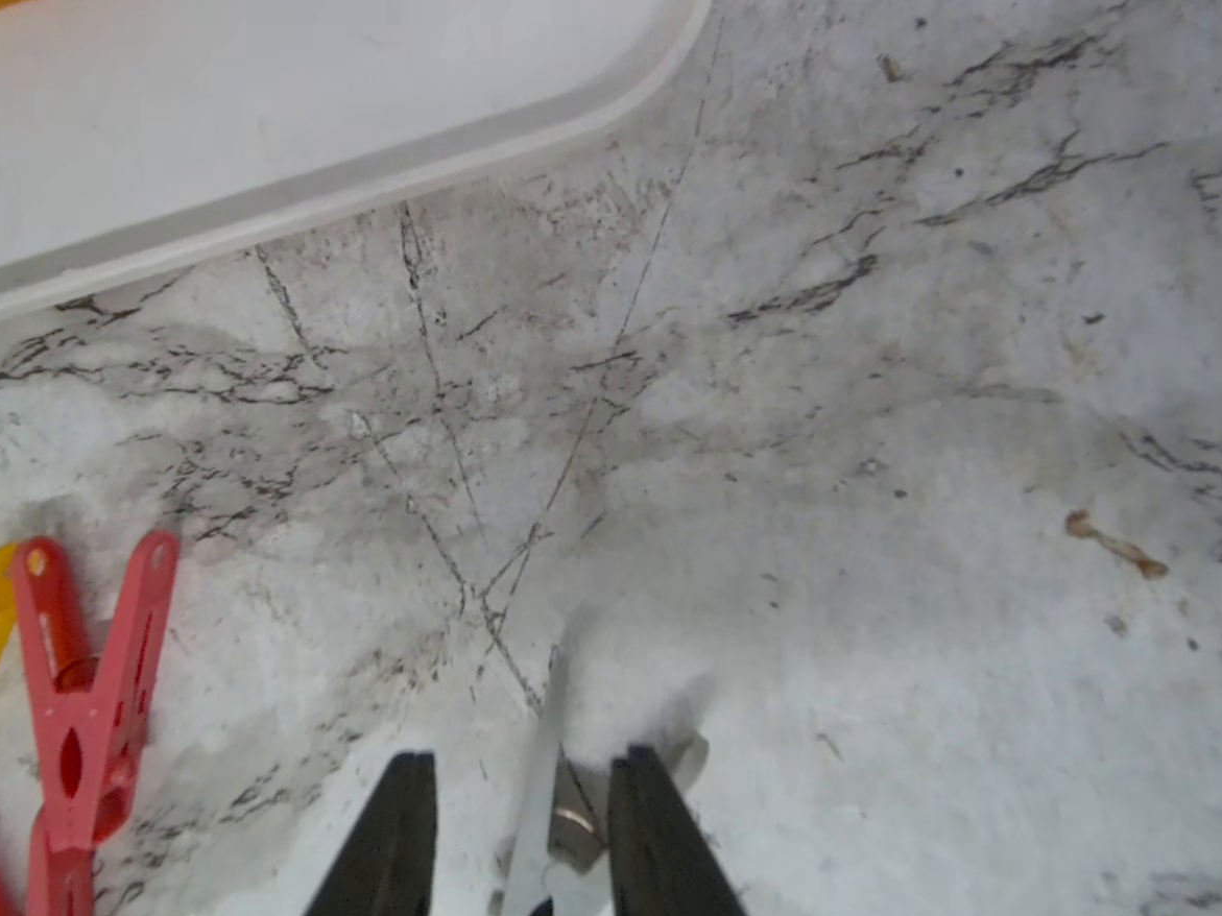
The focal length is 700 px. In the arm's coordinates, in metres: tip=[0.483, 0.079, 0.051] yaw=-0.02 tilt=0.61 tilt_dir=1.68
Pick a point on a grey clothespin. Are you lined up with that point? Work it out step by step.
Grey clothespin: at (547, 886)
Going straight down, the gripper lands at: (544, 714)
Error right in the image ~ 0.001 m
Error up in the image ~ -0.029 m
Image right, in the arm's axes = (cos(yaw), sin(yaw)) = (cos(-0.02), sin(-0.02)) = (1.000, -0.020)
Image up, in the arm's axes = (-sin(yaw), cos(yaw)) = (0.020, 1.000)
Move = error right * image right + error up * image up = 0.001 * (1.000, -0.020) + (-0.029) * (0.020, 1.000) = (0.000, -0.029) m
Goal = tip + move = (0.483, 0.079) + (0.000, -0.029) = (0.483, 0.050) m
Length of the move = sqrt(0.000**2 + (-0.029)**2) = 0.029 m
Lined up (within 0.02 m)? 0.029 >= 0.02, so no
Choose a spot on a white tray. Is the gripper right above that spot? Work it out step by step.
White tray: at (305, 117)
Going straight down, the gripper lands at: (544, 714)
Error right in the image ~ -0.050 m
Error up in the image ~ 0.112 m
Image right, in the arm's axes = (cos(yaw), sin(yaw)) = (cos(-0.02), sin(-0.02)) = (1.000, -0.020)
Image up, in the arm's axes = (-sin(yaw), cos(yaw)) = (0.020, 1.000)
Move = error right * image right + error up * image up = -0.050 * (1.000, -0.020) + 0.112 * (0.020, 1.000) = (-0.048, 0.113) m
Goal = tip + move = (0.483, 0.079) + (-0.048, 0.113) = (0.435, 0.192) m
Length of the move = sqrt((-0.048)**2 + 0.113**2) = 0.123 m
Lined up (within 0.02 m)? 0.123 >= 0.02, so no
